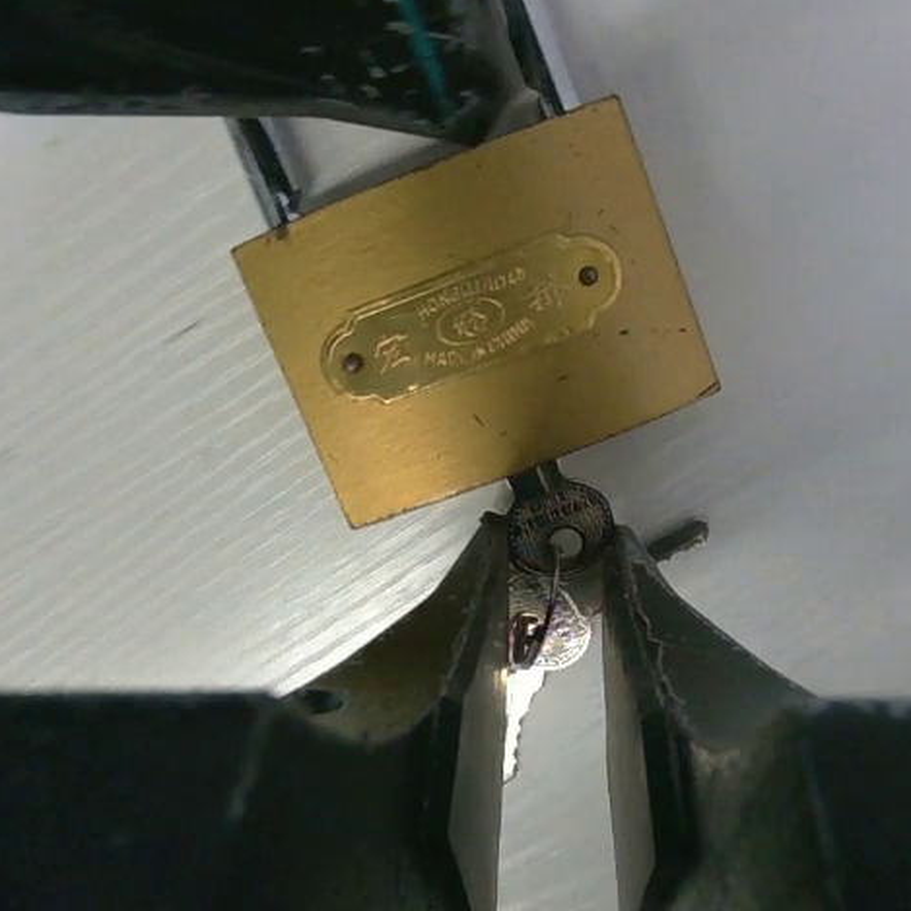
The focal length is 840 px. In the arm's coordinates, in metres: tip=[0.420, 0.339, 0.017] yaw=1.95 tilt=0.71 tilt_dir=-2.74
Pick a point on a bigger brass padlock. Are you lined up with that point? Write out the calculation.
Bigger brass padlock: pixel (474, 307)
Where the gripper would land if lowered vertically: (555, 542)
Gap right in the picture ≈ -0.012 m
Gap up in the picture ≈ 0.041 m
Picture right, in the arm's axes = (cos(yaw), sin(yaw)) = (cos(1.95), sin(1.95)) = (-0.370, 0.929)
Picture up, in the arm's axes = (-sin(yaw), cos(yaw)) = (-0.929, -0.370)
Move = gap right * picture right + gap up * picture up = -0.012 * (-0.370, 0.929) + 0.041 * (-0.929, -0.370) = (-0.034, -0.026) m
Goal = tip + move = (0.420, 0.339) + (-0.034, -0.026) = (0.386, 0.313) m
Distance to move = sqrt((-0.034)^2 + (-0.026)^2) = 0.043 m
Lined up (within 0.02 m)? 0.043 >= 0.02, so no
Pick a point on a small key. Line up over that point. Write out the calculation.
Small key: pixel (548, 624)
Where the gripper would land if lowered vertically: (555, 542)
Gap right in the picture ≈ -0.001 m
Gap up in the picture ≈ -0.014 m
Picture right, in the arm's axes = (cos(yaw), sin(yaw)) = (cos(1.95), sin(1.95)) = (-0.370, 0.929)
Picture up, in the arm's axes = (-sin(yaw), cos(yaw)) = (-0.929, -0.370)
Move = gap right * picture right + gap up * picture up = -0.001 * (-0.370, 0.929) + (-0.014) * (-0.929, -0.370) = (0.013, 0.004) m
Goal = tip + move = (0.420, 0.339) + (0.013, 0.004) = (0.433, 0.343) m
Distance to move = sqrt(0.013^2 + 0.004^2) = 0.014 m
Already lined up (within 0.02 m)? 0.014 < 0.02, so yes
